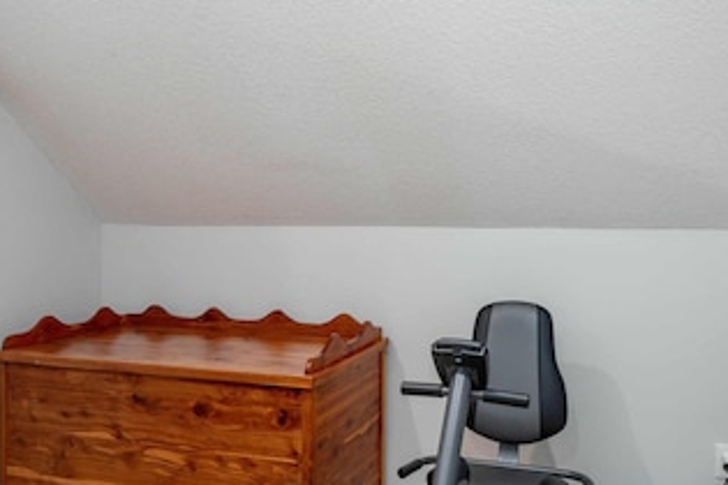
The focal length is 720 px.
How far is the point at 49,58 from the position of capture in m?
2.69

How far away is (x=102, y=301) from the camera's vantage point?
11.8 feet

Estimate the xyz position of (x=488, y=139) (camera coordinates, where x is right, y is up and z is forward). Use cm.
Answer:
(44, 36, 252)

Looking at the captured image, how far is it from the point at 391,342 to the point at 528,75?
1.33m

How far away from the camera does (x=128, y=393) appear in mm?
2595

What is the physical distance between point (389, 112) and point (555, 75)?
596 mm

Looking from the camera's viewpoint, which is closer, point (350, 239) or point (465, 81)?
point (465, 81)

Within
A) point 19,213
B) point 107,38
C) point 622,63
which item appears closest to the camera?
point 622,63

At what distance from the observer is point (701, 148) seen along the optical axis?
7.61ft

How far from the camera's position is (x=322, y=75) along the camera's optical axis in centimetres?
246

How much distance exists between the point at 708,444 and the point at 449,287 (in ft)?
3.73

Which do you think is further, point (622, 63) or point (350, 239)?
point (350, 239)

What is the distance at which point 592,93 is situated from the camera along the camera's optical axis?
7.38 feet

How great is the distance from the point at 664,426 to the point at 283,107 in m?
1.87

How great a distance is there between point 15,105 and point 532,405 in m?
2.34

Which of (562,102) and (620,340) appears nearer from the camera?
(562,102)

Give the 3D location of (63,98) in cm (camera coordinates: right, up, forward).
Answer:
(-116, 57, 287)

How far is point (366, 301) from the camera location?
3.12 metres

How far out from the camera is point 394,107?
2.50 metres

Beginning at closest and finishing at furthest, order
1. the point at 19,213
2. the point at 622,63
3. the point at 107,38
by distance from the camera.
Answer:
the point at 622,63 < the point at 107,38 < the point at 19,213

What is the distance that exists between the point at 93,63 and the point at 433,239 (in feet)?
4.80

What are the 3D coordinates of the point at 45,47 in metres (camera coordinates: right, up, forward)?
(-1.14, 0.71, 2.65)

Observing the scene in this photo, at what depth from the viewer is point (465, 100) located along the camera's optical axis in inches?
94.2
